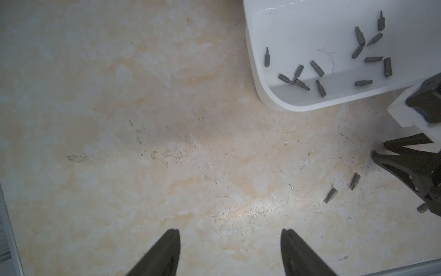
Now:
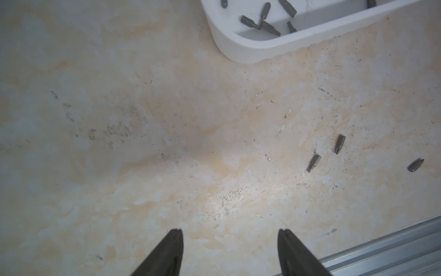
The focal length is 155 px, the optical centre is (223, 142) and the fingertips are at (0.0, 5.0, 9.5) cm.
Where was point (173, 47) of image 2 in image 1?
[223, 93]
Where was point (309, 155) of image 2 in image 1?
[327, 188]
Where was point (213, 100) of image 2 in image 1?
[250, 136]
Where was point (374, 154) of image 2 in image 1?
[386, 193]
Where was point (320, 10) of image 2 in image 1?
[344, 72]
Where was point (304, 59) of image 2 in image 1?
[328, 109]
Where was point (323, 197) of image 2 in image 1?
[337, 226]
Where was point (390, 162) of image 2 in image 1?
[400, 202]
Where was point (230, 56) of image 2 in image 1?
[269, 105]
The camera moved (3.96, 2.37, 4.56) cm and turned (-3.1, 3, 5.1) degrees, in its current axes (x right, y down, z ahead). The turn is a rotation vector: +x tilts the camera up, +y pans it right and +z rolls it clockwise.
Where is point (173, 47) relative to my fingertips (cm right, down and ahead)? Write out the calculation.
In image 1: (223, 93)
Lens distortion: small
Without the rotation = (223, 93) rotated by (3.1, -3, -5.1) degrees = (210, 84)
Shift in x = 210 − 173 = 37 px
Pixels from centre = 210 − 223 = -13 px
Depth = (focal length × move right − pixels from centre × move ahead) / shift = (155 × 3.96 − (-13) × 4.56) / 37 = (613.8 − (-59.28)) / 37 = 673.08 / 37 = 18.2 cm
Right of the camera ≈ -6.0 cm
Down from the camera ≈ -10.5 cm
Offset = (right, down, depth) − fingertips = (-6.0, -10.5, 18.2) − (0.0, 5.0, 9.5) = (-6.0, -15.5, 8.7) cm
Would closing now pinch that exact spot? no
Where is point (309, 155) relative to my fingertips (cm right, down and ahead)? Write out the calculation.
In image 1: (327, 188)
Lens distortion: small, but non-square pixels can throw off triangulation
Depth by eye ≈ 20.6 cm
Right of the camera = (x − centre x) × depth / focal length = (309 − 223) × 20.6 / 155 = 11.4 cm
Down from the camera = (y − centre y) × depth / focal length = (155 − 142) × 20.6 / 155 = 1.7 cm
Offset = (right, down, depth) − fingertips = (11.4, 1.7, 20.6) − (0.0, 5.0, 9.5) = (11.4, -3.3, 11.1) cm
Would closing now pinch that exact spot? no
